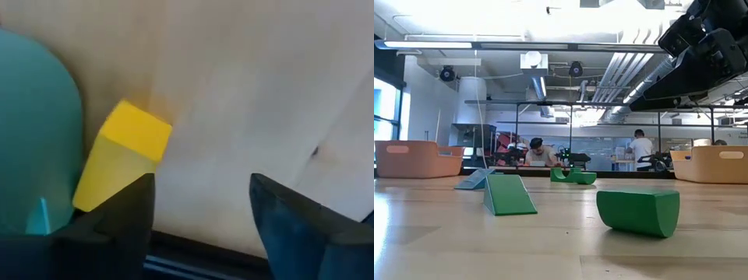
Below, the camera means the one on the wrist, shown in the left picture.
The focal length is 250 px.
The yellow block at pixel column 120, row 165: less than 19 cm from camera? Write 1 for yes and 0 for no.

1

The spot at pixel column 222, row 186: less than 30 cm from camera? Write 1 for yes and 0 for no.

1

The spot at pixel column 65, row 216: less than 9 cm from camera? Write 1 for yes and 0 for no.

0

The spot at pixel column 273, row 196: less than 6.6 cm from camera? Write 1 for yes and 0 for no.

0

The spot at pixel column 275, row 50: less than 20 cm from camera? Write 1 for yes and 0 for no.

1

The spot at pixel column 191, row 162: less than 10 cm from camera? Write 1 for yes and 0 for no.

0

